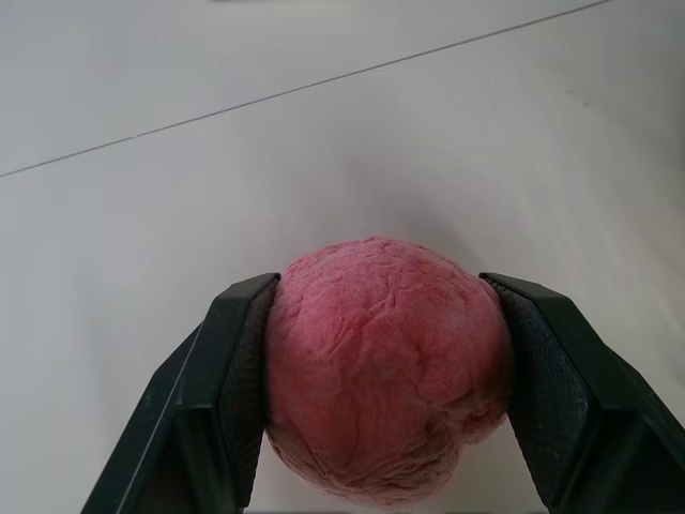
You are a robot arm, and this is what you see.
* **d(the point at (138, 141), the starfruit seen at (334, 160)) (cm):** No starfruit in this image
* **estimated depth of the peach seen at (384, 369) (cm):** 6.9
